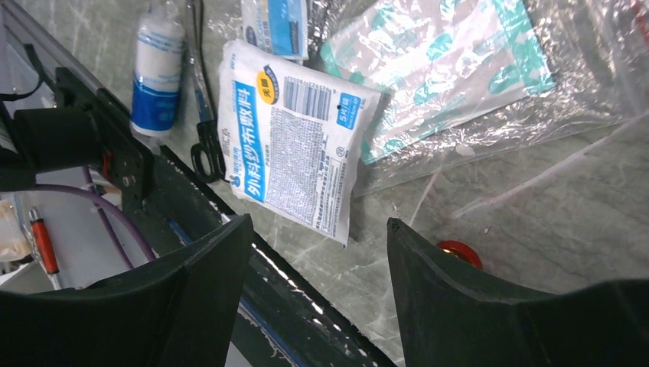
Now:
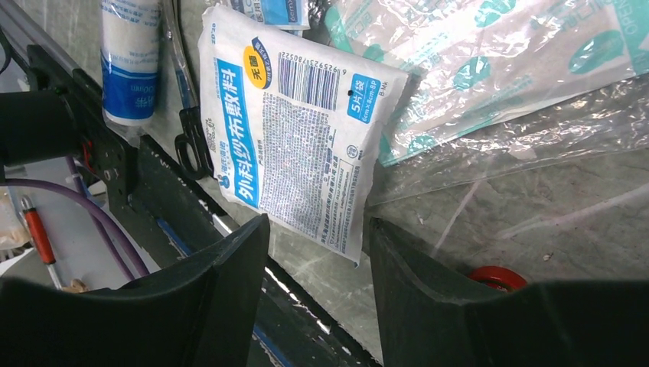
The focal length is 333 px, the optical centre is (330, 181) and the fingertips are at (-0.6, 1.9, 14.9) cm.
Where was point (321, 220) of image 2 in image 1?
[316, 209]
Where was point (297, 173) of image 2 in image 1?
[297, 171]
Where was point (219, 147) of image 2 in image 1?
[232, 152]
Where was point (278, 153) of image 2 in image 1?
[282, 155]
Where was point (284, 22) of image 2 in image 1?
[288, 53]
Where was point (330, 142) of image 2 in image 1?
[323, 145]
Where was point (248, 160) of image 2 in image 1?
[257, 162]
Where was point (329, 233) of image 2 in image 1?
[322, 220]
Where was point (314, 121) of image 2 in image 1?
[311, 129]
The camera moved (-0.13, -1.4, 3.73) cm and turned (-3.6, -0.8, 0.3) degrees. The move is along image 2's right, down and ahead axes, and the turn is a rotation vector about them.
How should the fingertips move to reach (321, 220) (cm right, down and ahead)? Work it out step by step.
Match in image 1: (316, 209)
Lens distortion: small
Without the rotation = (316, 209) rotated by (3.6, 0.8, -0.3) degrees = (321, 188)
Parallax in y = 188 - 220 = -32 px
Pixels from centre = 188 - 181 = 7 px
Depth = (focal length × move down - pixels from centre × move ahead) / parallax = (333 × (-1.4) - 7 × 3.73) / (-32) = (-466.2 - 26.11) / (-32) = -492.31 / (-32) = 15.4 cm
Right of the camera = (x - centre x) × depth / focal length = (321 - 330) × 15.4 / 333 = -0.4 cm
Down from the camera = (y - centre y) × depth / focal length = (220 - 181) × 15.4 / 333 = 1.8 cm
Offset = (right, down, depth) - fingertips = (-0.4, 1.8, 15.4) - (-0.6, 1.9, 14.9) = (0.2, -0.1, 0.5) cm
Between the fingers? yes
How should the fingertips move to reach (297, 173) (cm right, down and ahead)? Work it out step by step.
Match in image 1: (297, 171)
Lens distortion: small
Without the rotation = (297, 171) rotated by (3.6, 0.8, -0.3) degrees = (301, 150)
Parallax in y = 150 - 173 = -23 px
Pixels from centre = 150 - 181 = -31 px
Depth = (focal length × move down - pixels from centre × move ahead) / parallax = (333 × (-1.4) - (-31) × 3.73) / (-23) = (-466.2 - (-115.63)) / (-23) = -350.57 / (-23) = 15.2 cm
Right of the camera = (x - centre x) × depth / focal length = (297 - 330) × 15.2 / 333 = -1.5 cm
Down from the camera = (y - centre y) × depth / focal length = (173 - 181) × 15.2 / 333 = -0.4 cm
Offset = (right, down, depth) - fingertips = (-1.5, -0.4, 15.2) - (-0.6, 1.9, 14.9) = (-0.9, -2.3, 0.3) cm
Between the fingers? no
